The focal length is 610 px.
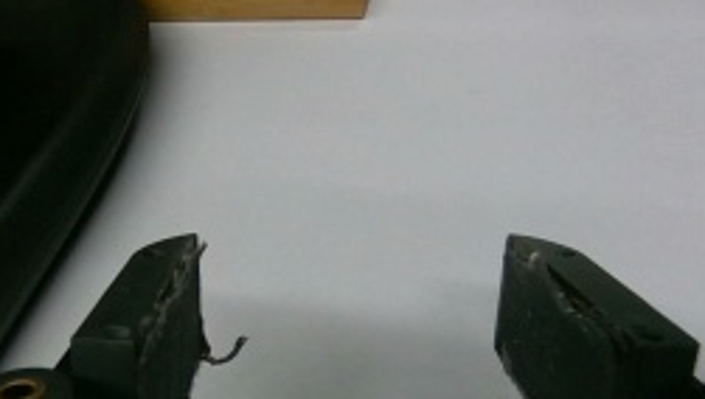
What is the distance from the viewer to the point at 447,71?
0.18 m

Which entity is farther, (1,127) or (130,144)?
(130,144)

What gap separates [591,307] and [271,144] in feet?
0.37

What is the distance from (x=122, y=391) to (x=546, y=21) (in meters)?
0.17

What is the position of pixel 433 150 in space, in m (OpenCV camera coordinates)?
(0.021, -0.012, 0.162)

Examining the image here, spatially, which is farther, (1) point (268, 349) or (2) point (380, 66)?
(2) point (380, 66)

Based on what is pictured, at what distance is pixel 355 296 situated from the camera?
0.14 metres

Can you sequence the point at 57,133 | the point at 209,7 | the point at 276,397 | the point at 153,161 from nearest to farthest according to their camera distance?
1. the point at 276,397
2. the point at 57,133
3. the point at 153,161
4. the point at 209,7

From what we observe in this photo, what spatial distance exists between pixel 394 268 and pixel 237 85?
0.08 metres

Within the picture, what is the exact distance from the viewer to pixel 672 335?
0.07 m

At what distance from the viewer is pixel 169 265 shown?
86mm

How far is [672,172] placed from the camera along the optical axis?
150mm

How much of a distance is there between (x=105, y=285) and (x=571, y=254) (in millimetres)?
110

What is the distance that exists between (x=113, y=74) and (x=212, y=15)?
0.05 meters

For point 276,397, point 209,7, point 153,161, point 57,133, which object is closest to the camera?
point 276,397

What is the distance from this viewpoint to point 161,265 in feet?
0.28

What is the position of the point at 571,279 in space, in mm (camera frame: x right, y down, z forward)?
(28, 11, 82)

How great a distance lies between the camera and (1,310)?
131mm

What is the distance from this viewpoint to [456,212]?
0.15 m

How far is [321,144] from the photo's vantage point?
168 mm

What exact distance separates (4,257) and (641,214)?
0.476ft

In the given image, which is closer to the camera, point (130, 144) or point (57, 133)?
point (57, 133)

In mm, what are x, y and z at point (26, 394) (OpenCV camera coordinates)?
(-36, 21, 63)
